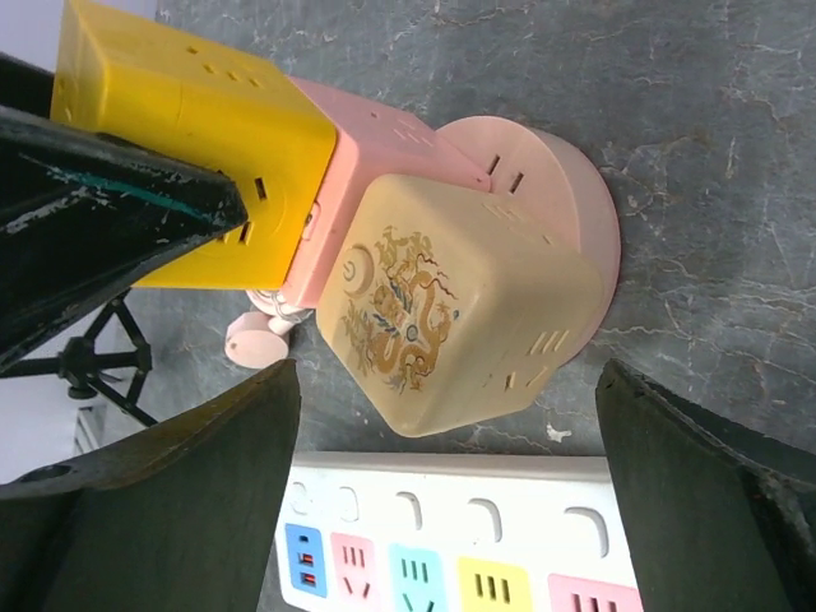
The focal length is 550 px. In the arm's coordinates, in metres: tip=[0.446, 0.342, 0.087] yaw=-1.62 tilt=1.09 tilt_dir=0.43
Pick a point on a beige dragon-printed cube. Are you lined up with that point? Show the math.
Beige dragon-printed cube: pixel (451, 306)
Spot straight below the gripper: (447, 369)
Error right in the picture: about 0.012 m
Error up in the picture: about 0.017 m
Picture right, in the arm's axes = (cos(yaw), sin(yaw)) = (cos(-1.62), sin(-1.62)) = (-0.049, -0.999)
Picture up, in the arm's axes = (-sin(yaw), cos(yaw)) = (0.999, -0.049)
Move = error right * picture right + error up * picture up = 0.012 * (-0.049, -0.999) + 0.017 * (0.999, -0.049) = (0.016, -0.013) m
New position = tip + move = (0.446, 0.342) + (0.016, -0.013) = (0.462, 0.329) m
Distance to move = sqrt(0.016^2 + (-0.013)^2) = 0.021 m
Lined up (within 0.02 m)? 0.021 >= 0.02, so no
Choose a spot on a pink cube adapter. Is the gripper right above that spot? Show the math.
Pink cube adapter: pixel (362, 179)
Spot straight below the gripper: (447, 369)
Error right in the picture: about -0.024 m
Error up in the picture: about 0.054 m
Picture right, in the arm's axes = (cos(yaw), sin(yaw)) = (cos(-1.62), sin(-1.62)) = (-0.049, -0.999)
Picture up, in the arm's axes = (-sin(yaw), cos(yaw)) = (0.999, -0.049)
Move = error right * picture right + error up * picture up = -0.024 * (-0.049, -0.999) + 0.054 * (0.999, -0.049) = (0.055, 0.021) m
New position = tip + move = (0.446, 0.342) + (0.055, 0.021) = (0.501, 0.363) m
Distance to move = sqrt(0.055^2 + 0.021^2) = 0.059 m
Lined up (within 0.02 m)? 0.059 >= 0.02, so no
